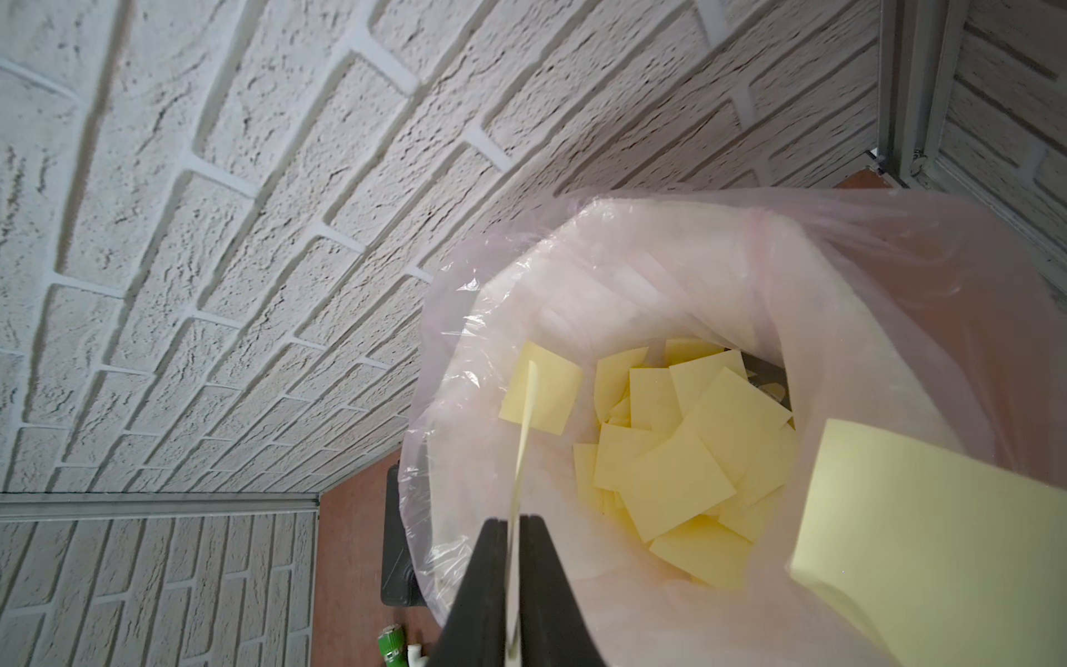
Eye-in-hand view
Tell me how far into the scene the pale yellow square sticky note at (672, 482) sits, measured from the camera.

0.275m.

